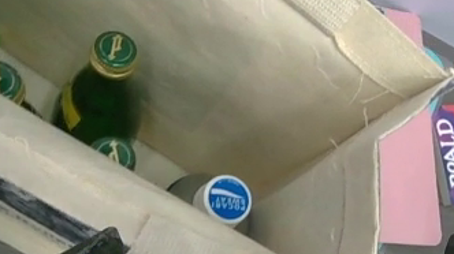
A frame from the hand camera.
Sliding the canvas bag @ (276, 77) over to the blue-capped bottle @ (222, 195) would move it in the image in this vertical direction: down.
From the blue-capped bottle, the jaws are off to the right as seen in the photo.
